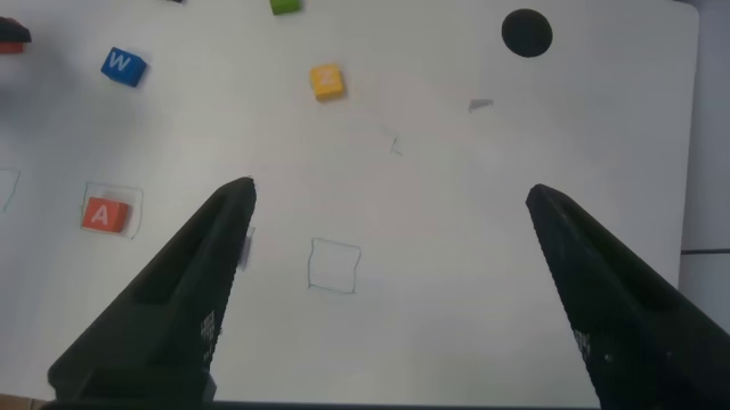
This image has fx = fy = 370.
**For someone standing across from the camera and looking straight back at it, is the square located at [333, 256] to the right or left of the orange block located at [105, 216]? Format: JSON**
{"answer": "left"}

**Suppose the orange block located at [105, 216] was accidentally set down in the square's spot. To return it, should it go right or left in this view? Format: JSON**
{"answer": "left"}

